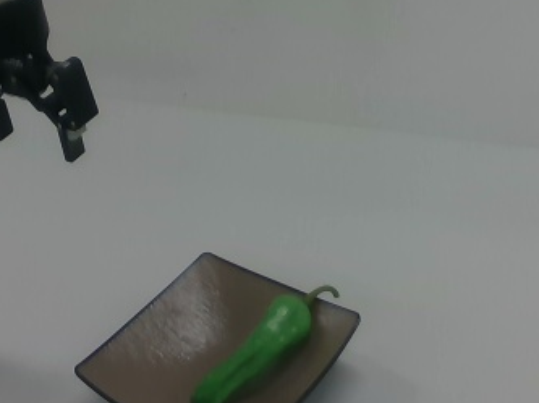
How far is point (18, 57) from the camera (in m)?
0.860
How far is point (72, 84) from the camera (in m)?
0.855
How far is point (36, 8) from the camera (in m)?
0.844
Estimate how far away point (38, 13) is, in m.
0.847
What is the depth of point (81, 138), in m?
0.902
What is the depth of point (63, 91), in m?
0.851
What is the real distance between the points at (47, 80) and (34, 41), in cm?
4.6
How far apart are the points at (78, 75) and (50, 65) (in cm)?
2.5
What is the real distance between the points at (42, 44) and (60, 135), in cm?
8.6
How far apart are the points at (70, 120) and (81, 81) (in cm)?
3.6
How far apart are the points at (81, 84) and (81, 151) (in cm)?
7.3
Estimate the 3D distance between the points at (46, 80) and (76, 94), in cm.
4.2
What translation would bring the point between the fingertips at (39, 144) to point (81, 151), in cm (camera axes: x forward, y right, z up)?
-3.2, 4.5, -0.6
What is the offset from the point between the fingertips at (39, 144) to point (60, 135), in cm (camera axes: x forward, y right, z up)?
-4.8, 2.8, 0.8
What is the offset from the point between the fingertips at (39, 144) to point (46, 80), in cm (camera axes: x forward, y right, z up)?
-5.6, 1.7, 5.7
